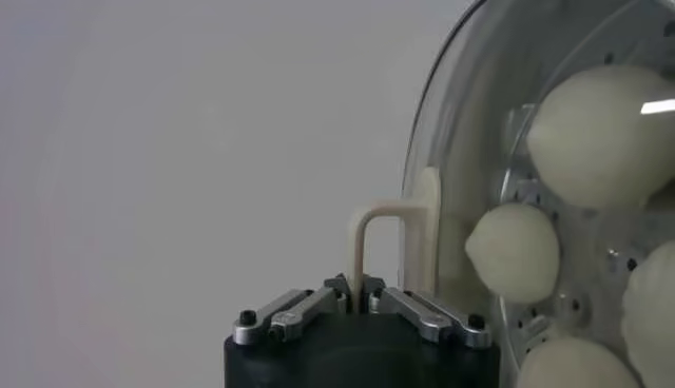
The camera sees the spot at (41, 291) at a depth of 52.2 centimeters.
The spot at (347, 32) and the spot at (41, 291) sit about 59.6 centimeters from each other.
Seen from the camera, the spot at (594, 302) lies at a depth of 20.5 centimeters.
Between the spot at (585, 191) and the spot at (347, 32), the greater distance from the camera belongs to the spot at (347, 32).
In camera coordinates, the spot at (243, 296) has a depth of 52.4 centimeters.
